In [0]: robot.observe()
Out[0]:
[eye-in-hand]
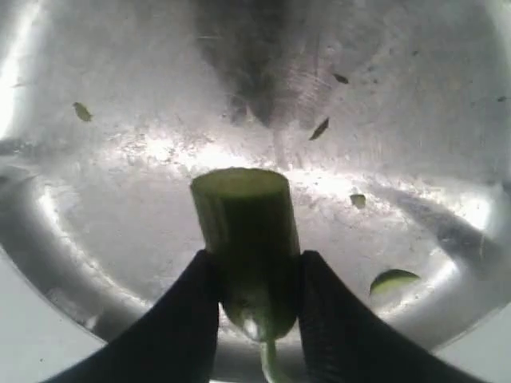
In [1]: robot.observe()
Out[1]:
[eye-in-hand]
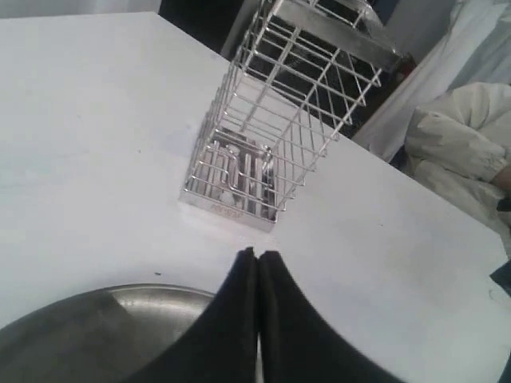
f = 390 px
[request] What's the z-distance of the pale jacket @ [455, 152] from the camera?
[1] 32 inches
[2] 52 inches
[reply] 2
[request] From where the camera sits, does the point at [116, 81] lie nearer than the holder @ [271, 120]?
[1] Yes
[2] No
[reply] 1
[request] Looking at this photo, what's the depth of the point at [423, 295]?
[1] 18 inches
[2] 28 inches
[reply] 1
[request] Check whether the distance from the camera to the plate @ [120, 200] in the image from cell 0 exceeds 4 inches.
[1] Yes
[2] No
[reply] 1
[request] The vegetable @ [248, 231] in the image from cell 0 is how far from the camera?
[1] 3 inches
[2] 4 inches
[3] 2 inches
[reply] 2
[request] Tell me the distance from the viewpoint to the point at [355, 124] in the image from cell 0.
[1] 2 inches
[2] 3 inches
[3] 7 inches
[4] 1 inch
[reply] 3
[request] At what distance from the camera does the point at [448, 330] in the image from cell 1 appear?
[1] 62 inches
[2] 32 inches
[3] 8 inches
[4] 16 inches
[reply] 4
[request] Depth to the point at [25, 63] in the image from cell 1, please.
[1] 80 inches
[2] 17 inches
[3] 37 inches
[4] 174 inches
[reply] 2
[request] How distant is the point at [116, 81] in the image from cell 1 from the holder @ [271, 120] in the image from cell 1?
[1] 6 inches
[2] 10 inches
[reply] 2
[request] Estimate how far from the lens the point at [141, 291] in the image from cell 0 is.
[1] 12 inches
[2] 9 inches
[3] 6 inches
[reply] 2
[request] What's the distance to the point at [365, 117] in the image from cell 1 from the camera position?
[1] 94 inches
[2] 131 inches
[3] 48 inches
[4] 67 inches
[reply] 4
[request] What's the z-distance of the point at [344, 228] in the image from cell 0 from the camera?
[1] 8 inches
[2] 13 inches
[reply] 1
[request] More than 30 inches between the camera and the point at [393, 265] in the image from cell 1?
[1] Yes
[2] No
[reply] 2
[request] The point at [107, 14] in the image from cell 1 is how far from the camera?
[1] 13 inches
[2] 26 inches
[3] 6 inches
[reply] 2
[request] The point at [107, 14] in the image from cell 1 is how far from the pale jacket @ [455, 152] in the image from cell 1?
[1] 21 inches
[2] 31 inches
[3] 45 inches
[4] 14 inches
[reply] 3
